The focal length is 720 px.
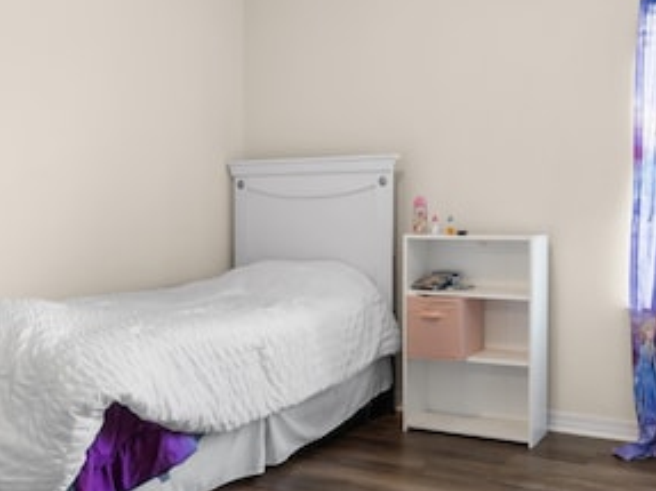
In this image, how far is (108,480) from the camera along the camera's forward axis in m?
2.33

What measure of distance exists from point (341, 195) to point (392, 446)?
140cm

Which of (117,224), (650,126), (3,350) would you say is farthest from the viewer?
(117,224)

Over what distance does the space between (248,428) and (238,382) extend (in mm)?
344

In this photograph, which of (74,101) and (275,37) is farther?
(275,37)

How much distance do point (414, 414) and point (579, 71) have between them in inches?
76.1

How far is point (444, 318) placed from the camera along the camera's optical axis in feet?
11.3

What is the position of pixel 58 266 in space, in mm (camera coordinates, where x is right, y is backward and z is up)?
(-1251, -3624, -93)

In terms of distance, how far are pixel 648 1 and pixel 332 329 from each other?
2129mm

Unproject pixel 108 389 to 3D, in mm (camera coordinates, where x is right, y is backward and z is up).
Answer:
(-624, -2215, -418)

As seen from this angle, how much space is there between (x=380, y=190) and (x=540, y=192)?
874 millimetres

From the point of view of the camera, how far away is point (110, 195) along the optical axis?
3867 mm

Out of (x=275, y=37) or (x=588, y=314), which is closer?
(x=588, y=314)

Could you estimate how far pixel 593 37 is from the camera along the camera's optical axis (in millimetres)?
3335

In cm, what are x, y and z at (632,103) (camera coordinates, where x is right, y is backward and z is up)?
(146, -324, 68)

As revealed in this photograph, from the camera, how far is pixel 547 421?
11.5 feet

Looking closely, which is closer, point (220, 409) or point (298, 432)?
point (220, 409)

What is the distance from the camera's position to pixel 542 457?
10.3 ft

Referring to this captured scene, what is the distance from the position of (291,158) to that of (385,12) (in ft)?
3.33

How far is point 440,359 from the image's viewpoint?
3.54 meters

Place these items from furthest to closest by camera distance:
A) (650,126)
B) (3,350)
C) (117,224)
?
(117,224)
(650,126)
(3,350)

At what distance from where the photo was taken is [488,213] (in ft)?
12.1

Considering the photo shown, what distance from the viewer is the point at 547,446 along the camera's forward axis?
330 cm
